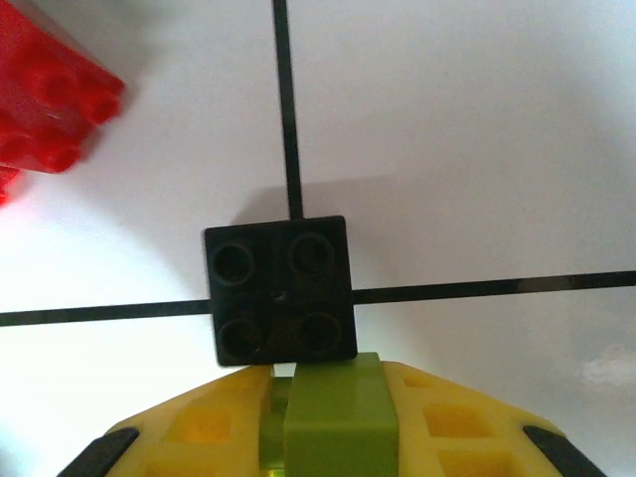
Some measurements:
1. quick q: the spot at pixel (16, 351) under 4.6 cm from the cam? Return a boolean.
False
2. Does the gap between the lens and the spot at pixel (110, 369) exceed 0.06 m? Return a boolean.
True
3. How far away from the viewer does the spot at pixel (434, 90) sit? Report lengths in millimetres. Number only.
99
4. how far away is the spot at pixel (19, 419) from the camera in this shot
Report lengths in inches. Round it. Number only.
4
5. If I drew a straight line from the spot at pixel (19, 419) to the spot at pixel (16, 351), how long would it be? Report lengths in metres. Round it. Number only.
0.02
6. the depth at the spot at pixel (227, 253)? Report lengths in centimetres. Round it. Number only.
8
